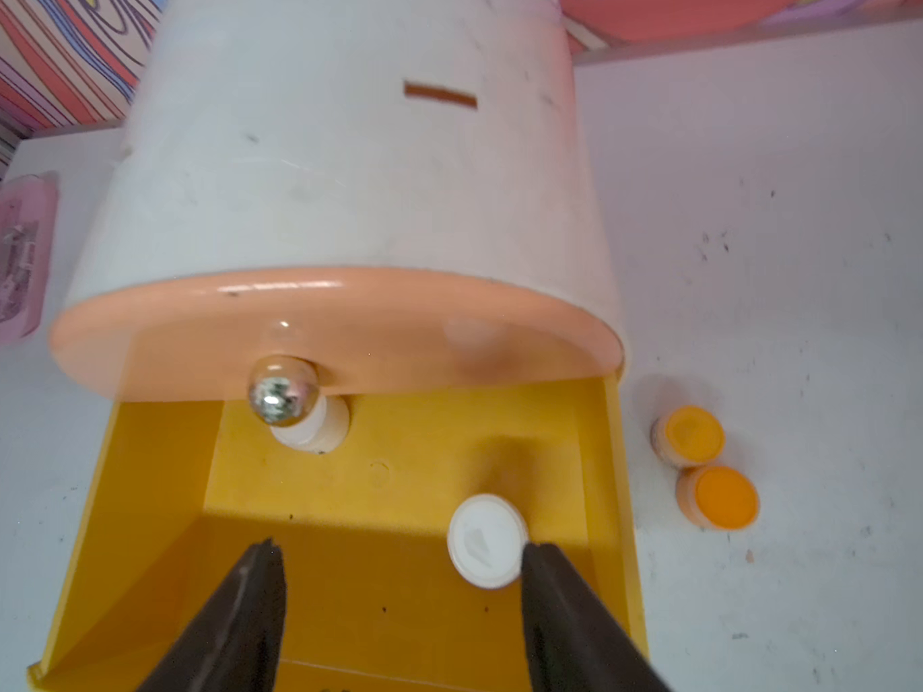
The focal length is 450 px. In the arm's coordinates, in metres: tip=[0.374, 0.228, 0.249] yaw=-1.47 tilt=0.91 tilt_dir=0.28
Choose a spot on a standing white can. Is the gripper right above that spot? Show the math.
Standing white can: pixel (487, 542)
Going straight down, the gripper lands at: (472, 551)
Offset right in the image ≈ 0.006 m
Offset up in the image ≈ 0.003 m
Image right, in the arm's axes = (cos(yaw), sin(yaw)) = (cos(-1.47), sin(-1.47)) = (0.101, -0.995)
Image up, in the arm's axes = (-sin(yaw), cos(yaw)) = (0.995, 0.101)
Move = offset right · image right + offset up · image up = 0.006 · (0.101, -0.995) + 0.003 · (0.995, 0.101) = (0.004, -0.006) m
New position = tip + move = (0.374, 0.228) + (0.004, -0.006) = (0.378, 0.222) m
Distance to move = √(0.004² + (-0.006)²) = 0.007 m
Lined up (within 0.02 m)? 0.007 < 0.02, so yes
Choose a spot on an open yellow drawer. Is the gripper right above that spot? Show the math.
Open yellow drawer: pixel (621, 505)
Going straight down, the gripper lands at: (472, 551)
Offset right in the image ≈ 0.056 m
Offset up in the image ≈ 0.015 m
Image right, in the arm's axes = (cos(yaw), sin(yaw)) = (cos(-1.47), sin(-1.47)) = (0.101, -0.995)
Image up, in the arm's axes = (-sin(yaw), cos(yaw)) = (0.995, 0.101)
Move = offset right · image right + offset up · image up = 0.056 · (0.101, -0.995) + 0.015 · (0.995, 0.101) = (0.021, -0.054) m
New position = tip + move = (0.374, 0.228) + (0.021, -0.054) = (0.395, 0.174) m
Distance to move = √(0.021² + (-0.054)²) = 0.058 m
Lined up (within 0.02 m)? 0.058 ≥ 0.02, so no
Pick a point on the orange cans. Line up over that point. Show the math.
Orange cans: pixel (718, 497)
Going straight down, the gripper lands at: (472, 551)
Offset right in the image ≈ 0.130 m
Offset up in the image ≈ 0.024 m
Image right, in the arm's axes = (cos(yaw), sin(yaw)) = (cos(-1.47), sin(-1.47)) = (0.101, -0.995)
Image up, in the arm's axes = (-sin(yaw), cos(yaw)) = (0.995, 0.101)
Move = offset right · image right + offset up · image up = 0.130 · (0.101, -0.995) + 0.024 · (0.995, 0.101) = (0.037, -0.127) m
New position = tip + move = (0.374, 0.228) + (0.037, -0.127) = (0.411, 0.101) m
Distance to move = √(0.037² + (-0.127)²) = 0.132 m
Lined up already (within 0.02 m)? 0.132 ≥ 0.02, so no
